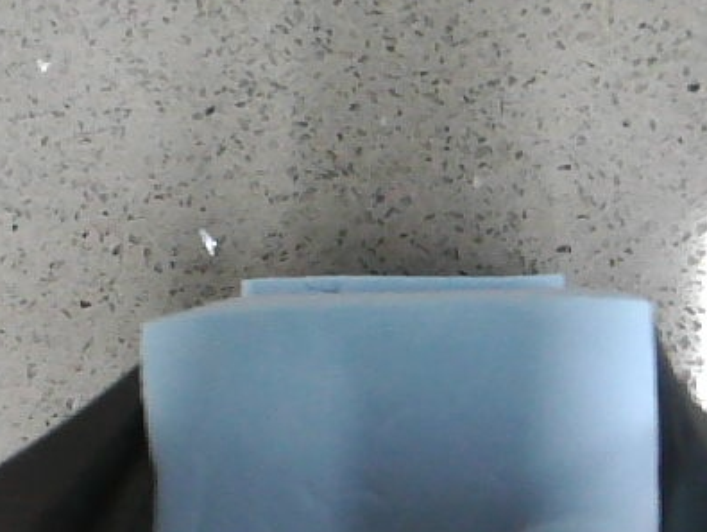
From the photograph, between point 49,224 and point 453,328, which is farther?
point 49,224

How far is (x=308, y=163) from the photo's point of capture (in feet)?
0.745

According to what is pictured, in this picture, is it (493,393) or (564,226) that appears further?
(564,226)

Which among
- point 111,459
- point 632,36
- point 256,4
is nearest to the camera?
point 111,459

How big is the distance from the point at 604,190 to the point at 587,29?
0.133 ft

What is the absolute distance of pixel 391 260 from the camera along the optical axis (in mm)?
220

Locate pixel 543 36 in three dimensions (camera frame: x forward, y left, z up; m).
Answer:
(0.215, -0.047, 0.057)

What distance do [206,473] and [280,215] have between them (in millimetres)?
136

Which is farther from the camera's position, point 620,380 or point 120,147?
point 120,147

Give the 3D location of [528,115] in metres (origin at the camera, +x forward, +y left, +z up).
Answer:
(0.214, -0.044, 0.037)

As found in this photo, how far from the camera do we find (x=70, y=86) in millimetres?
245

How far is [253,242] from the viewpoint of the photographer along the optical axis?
22.9 centimetres

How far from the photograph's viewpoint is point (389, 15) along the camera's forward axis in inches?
8.85

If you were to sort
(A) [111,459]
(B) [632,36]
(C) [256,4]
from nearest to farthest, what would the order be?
1. (A) [111,459]
2. (B) [632,36]
3. (C) [256,4]

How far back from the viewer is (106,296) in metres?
0.238

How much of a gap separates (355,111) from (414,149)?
19mm

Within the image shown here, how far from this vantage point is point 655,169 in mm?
206

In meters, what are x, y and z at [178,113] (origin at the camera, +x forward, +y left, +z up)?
(0.237, 0.046, 0.041)

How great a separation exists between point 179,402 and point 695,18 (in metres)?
0.166

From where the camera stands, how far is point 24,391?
242mm

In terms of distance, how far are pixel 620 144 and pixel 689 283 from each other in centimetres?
3.7

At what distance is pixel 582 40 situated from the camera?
21.2cm
